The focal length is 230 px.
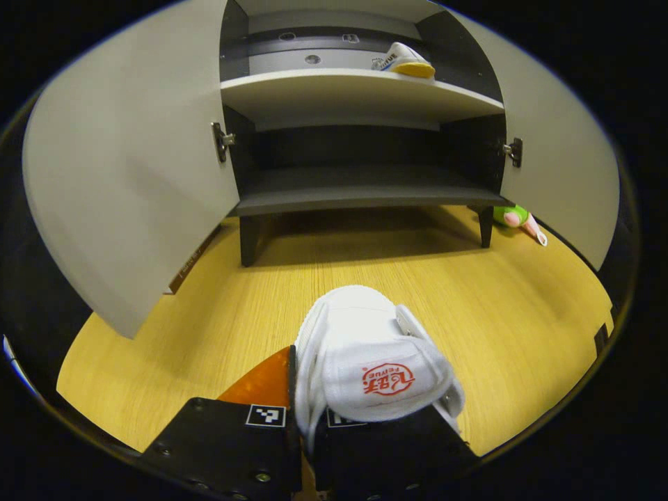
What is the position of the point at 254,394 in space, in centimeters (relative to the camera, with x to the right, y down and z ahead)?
(-3.3, 7.2, 7.3)

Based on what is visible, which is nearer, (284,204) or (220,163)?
(220,163)

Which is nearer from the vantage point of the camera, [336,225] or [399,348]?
[399,348]

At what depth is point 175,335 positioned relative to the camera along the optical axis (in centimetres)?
21.4

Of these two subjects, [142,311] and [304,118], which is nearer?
[142,311]

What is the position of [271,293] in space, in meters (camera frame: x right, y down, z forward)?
(-0.084, 0.067, 0.286)

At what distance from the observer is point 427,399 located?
2.82 inches

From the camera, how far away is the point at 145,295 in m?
0.10

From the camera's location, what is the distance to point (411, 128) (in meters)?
0.45

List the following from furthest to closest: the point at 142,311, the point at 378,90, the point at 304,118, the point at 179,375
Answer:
1. the point at 304,118
2. the point at 378,90
3. the point at 179,375
4. the point at 142,311

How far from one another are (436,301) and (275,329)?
0.660 ft

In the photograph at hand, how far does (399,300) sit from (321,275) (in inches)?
4.64

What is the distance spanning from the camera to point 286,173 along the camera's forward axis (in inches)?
15.81

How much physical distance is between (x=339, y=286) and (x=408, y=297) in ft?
0.30

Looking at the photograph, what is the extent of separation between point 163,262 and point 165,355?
16.9 centimetres

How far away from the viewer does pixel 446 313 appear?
237 mm

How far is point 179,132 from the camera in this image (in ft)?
0.43

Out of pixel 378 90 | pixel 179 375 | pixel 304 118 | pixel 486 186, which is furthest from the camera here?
pixel 304 118

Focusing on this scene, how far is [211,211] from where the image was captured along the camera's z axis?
20.7 cm

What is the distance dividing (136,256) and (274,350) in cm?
17.2

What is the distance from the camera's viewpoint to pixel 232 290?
29.3cm

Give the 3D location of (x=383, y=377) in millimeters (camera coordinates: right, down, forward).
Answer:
(26, 70, 91)

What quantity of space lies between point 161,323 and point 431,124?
70.7cm
